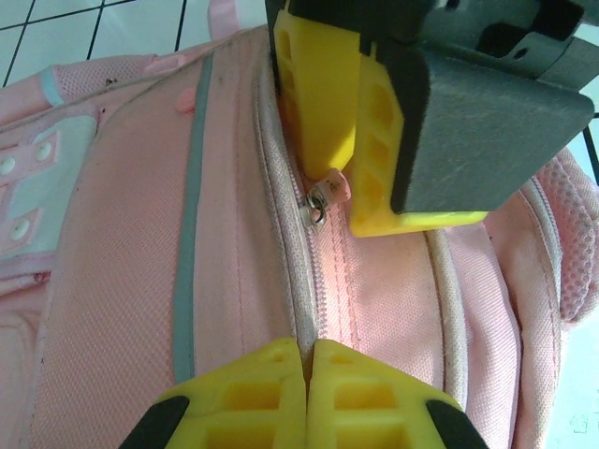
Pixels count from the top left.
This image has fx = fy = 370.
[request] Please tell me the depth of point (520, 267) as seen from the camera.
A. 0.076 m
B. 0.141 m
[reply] B. 0.141 m
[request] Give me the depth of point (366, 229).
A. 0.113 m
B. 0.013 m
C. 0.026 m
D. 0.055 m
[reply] A. 0.113 m
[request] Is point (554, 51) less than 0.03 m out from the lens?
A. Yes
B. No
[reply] B. No
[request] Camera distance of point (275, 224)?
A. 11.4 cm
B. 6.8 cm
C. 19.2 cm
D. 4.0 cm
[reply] A. 11.4 cm
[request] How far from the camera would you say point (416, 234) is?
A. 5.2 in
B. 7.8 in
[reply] A. 5.2 in
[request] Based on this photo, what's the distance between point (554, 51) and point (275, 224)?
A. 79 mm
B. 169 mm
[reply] A. 79 mm
